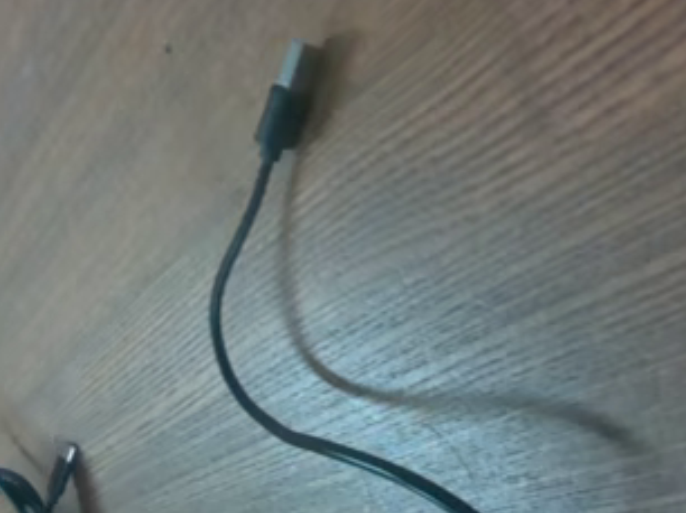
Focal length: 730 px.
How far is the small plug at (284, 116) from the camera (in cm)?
19.6
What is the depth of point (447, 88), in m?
0.170
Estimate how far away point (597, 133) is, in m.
0.145
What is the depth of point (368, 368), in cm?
19.4
